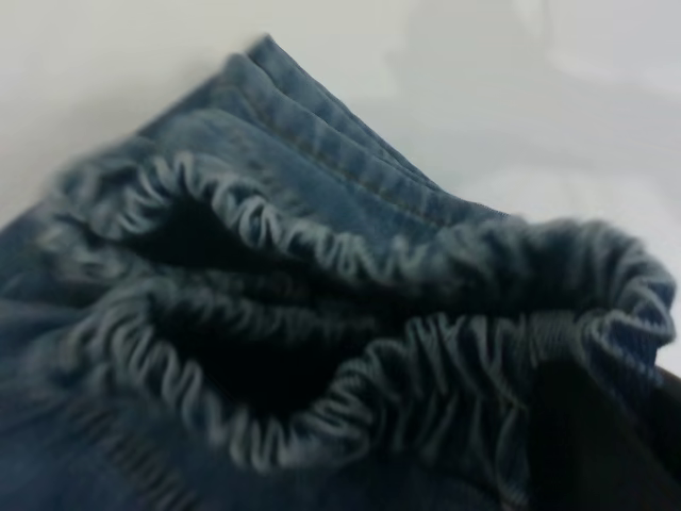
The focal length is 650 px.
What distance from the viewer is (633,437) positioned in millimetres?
99

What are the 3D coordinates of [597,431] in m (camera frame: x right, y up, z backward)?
(0.038, -0.026, -0.100)

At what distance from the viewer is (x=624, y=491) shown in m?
0.09

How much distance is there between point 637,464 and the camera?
3.64 inches

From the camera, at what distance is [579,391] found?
0.11 m

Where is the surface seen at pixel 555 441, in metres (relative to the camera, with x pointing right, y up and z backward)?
(0.033, -0.028, -0.105)

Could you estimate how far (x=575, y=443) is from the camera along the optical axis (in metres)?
0.10

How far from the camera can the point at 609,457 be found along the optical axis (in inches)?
3.70

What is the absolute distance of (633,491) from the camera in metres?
0.09

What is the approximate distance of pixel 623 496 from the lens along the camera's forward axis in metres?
0.08

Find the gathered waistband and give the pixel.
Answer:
(352, 320)
